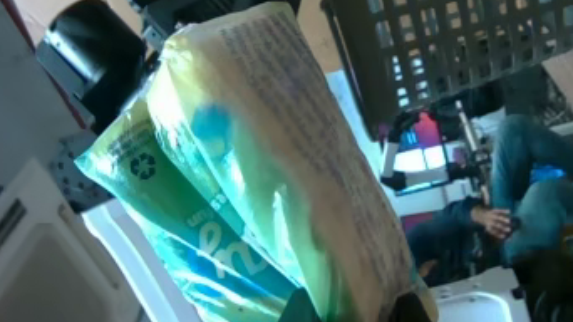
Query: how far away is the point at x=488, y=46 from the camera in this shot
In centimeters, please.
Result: The point at x=488, y=46 sits about 51.3 cm away.
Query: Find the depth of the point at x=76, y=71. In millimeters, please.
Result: 467 mm.
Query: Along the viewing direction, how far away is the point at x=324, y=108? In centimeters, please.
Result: It's roughly 9.6 cm from the lens.
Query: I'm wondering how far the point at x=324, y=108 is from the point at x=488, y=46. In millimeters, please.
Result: 472 mm
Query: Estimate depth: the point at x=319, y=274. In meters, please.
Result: Its depth is about 0.081 m.
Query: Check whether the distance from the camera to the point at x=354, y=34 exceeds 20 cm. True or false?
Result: true
